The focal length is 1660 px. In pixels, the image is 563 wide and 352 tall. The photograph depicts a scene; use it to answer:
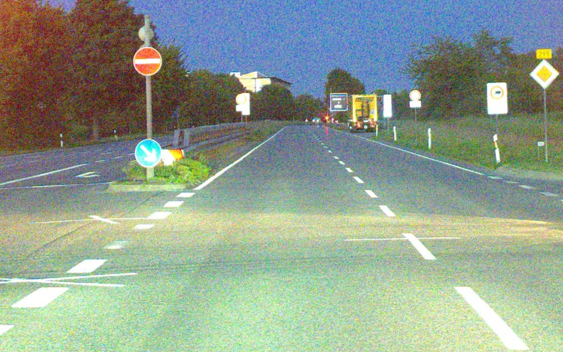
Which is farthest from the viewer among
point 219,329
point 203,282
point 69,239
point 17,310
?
point 69,239

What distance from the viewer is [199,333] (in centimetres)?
1172

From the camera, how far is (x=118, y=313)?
42.8 feet

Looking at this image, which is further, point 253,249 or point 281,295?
point 253,249

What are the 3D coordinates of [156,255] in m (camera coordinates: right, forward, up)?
(-1.38, 18.45, -0.87)

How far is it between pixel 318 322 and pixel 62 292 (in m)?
3.05

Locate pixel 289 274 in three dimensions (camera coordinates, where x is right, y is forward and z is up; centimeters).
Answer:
(8, 1618, -96)

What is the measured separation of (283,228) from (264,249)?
3.47m

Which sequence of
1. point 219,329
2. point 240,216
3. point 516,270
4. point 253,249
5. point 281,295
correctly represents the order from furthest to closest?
point 240,216 → point 253,249 → point 516,270 → point 281,295 → point 219,329

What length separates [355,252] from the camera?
61.7 feet

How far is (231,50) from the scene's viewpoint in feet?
116

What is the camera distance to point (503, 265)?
17.3 meters

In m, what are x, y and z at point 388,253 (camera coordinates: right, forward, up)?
(1.21, 18.77, -0.87)

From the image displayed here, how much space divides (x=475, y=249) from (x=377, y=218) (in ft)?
19.0

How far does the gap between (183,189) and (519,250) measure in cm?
1487

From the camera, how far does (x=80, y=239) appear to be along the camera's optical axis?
20.7 metres

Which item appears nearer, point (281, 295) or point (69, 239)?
point (281, 295)

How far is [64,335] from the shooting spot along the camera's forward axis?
38.2 feet

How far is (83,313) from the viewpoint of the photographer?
13173 mm

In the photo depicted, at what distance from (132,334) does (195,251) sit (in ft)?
24.1

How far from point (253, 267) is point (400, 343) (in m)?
6.03

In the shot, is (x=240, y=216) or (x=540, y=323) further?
(x=240, y=216)

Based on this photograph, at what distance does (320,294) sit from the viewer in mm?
14431
